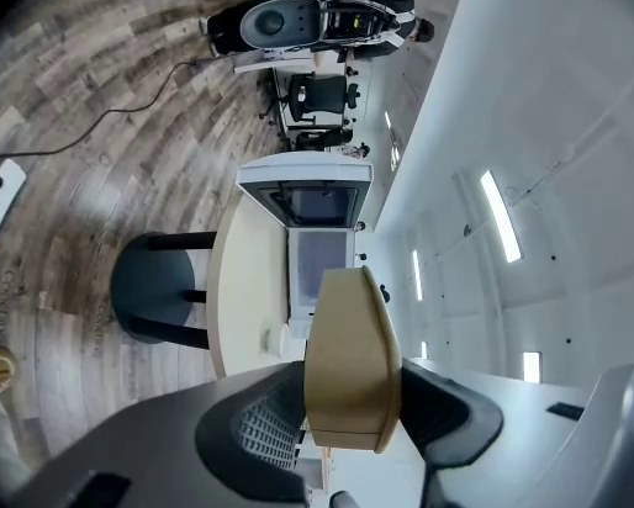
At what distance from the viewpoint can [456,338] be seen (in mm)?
2894

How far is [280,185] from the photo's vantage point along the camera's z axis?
0.338 meters

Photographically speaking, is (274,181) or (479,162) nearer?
(274,181)

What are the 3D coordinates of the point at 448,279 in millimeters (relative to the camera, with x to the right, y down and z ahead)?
(2843, 518, 3411)

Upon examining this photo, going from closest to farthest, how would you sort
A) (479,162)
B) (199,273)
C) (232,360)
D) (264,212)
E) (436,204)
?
(232,360) < (264,212) < (199,273) < (479,162) < (436,204)

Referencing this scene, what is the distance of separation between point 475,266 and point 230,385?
3797 mm

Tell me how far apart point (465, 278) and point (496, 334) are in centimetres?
123.9

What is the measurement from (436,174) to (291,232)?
3748 millimetres

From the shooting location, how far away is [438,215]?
382.1 cm

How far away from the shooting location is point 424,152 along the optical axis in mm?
2711

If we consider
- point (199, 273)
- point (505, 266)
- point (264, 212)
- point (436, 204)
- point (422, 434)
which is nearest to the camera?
point (422, 434)

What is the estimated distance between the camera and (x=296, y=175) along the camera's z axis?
31.4 cm

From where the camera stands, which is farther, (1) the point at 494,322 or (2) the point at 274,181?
(1) the point at 494,322

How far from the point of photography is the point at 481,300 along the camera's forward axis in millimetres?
2355

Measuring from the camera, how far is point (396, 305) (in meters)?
4.634

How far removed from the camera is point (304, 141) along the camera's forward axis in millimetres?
2726

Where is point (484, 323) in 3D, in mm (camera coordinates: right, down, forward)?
(2750, 1133, 2214)

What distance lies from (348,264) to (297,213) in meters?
0.255

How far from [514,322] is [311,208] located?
3231mm

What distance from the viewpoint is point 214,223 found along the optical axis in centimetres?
137.0

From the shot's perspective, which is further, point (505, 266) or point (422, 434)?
point (505, 266)

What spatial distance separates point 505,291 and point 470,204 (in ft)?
5.408

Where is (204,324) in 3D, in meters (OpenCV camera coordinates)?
(-0.788, 0.467, 1.159)
